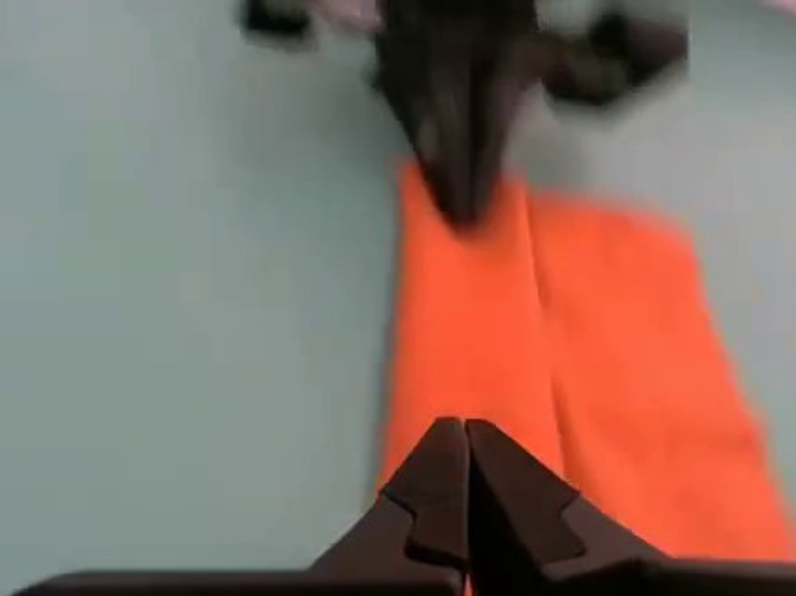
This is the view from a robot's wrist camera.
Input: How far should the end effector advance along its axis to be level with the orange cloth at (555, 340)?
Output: 135 millimetres
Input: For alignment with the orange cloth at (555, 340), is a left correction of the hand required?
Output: no
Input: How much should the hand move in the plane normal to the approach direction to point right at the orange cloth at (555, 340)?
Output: right: 54 millimetres; down: 30 millimetres
